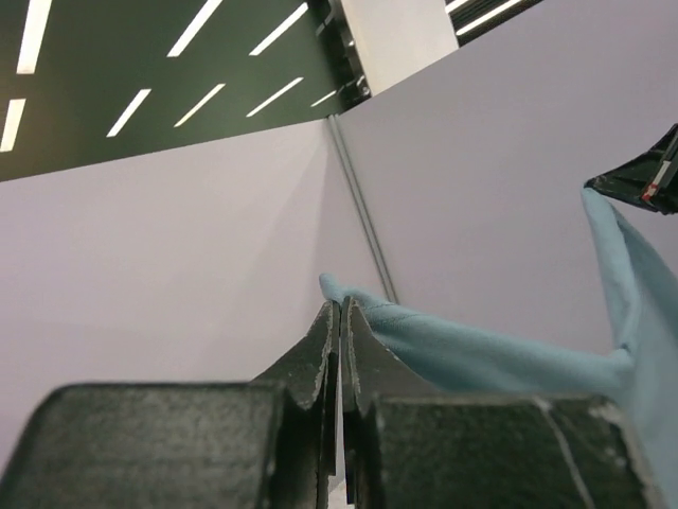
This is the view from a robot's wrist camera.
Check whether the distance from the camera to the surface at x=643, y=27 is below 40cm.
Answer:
no
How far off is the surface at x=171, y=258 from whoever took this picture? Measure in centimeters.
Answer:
87.4cm
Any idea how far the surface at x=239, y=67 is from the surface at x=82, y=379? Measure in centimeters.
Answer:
260.4cm
